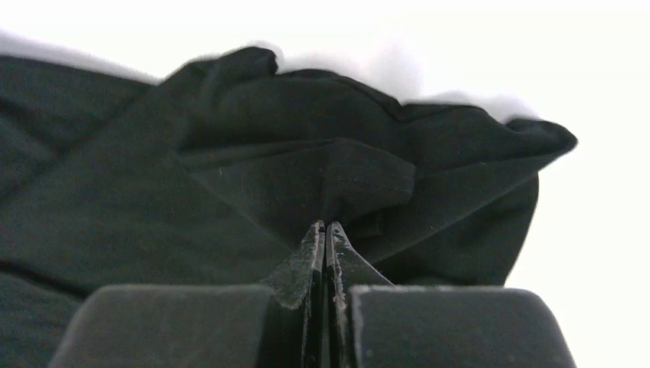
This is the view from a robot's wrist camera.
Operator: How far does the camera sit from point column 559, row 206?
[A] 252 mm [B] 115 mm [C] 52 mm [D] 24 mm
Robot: [A] 252 mm
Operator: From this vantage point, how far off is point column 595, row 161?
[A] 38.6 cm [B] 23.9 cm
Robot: [B] 23.9 cm
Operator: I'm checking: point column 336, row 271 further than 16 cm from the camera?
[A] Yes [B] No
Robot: [B] No
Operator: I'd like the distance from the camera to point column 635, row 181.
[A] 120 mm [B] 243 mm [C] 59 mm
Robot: [B] 243 mm
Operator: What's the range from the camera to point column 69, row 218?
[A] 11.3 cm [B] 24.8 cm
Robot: [B] 24.8 cm
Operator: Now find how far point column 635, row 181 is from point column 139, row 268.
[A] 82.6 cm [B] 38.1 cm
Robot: [B] 38.1 cm
